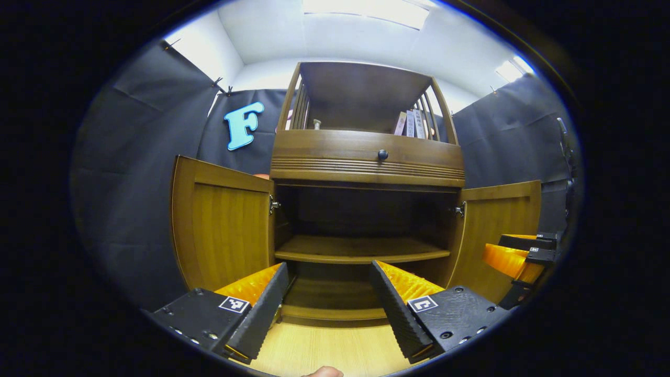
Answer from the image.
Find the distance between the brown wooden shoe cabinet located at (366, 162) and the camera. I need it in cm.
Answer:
37 centimeters
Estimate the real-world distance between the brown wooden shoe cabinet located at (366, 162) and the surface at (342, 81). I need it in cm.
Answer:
49 centimeters
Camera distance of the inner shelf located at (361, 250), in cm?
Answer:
45 centimeters
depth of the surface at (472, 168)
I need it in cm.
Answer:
79 centimeters
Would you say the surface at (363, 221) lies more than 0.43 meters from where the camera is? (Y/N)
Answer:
Y
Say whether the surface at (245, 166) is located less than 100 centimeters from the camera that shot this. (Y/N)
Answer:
Y
